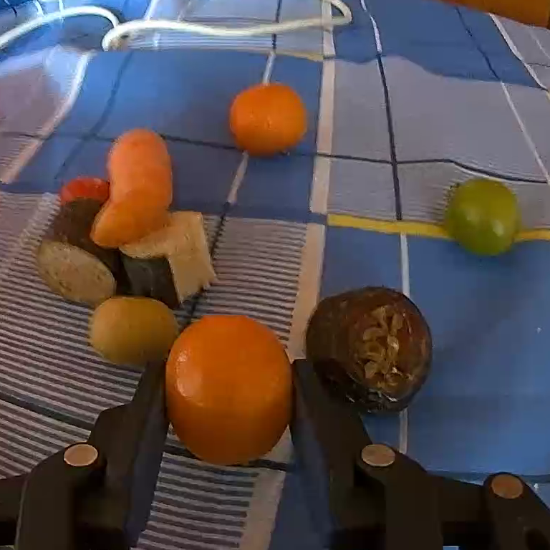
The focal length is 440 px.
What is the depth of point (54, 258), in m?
0.154
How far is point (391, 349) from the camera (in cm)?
12.3
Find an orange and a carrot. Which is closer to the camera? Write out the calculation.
Orange: at (227, 369), depth: about 10.2 cm
Carrot: at (135, 210), depth: about 14.0 cm
Comparison: 10.2 < 14.0
Closer to the camera: orange
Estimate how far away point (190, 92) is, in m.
0.259
